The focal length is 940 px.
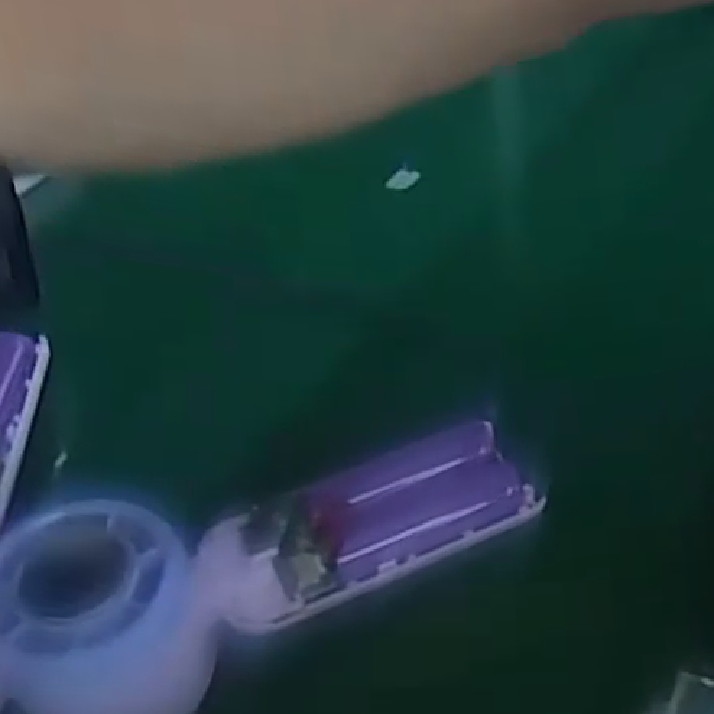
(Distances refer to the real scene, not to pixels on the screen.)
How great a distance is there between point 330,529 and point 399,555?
2.3cm

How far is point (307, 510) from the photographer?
29.7 cm

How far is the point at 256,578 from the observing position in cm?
28.1

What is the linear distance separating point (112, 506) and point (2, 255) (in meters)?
0.093

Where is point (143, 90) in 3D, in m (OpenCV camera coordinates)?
(-0.047, -0.060, 0.231)

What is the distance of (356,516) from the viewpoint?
0.976 feet

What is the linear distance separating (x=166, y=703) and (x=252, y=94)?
17.1 centimetres

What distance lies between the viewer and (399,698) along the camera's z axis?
0.397m

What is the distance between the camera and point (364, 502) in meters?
0.301

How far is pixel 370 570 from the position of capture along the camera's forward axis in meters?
0.288

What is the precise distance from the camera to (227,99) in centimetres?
23.7

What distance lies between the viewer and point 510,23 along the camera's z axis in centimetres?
24.3

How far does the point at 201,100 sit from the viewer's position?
235mm

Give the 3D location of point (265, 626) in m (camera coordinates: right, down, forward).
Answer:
(-0.026, 0.081, 0.281)

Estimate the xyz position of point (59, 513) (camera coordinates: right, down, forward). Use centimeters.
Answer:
(-8.2, 4.5, 27.8)
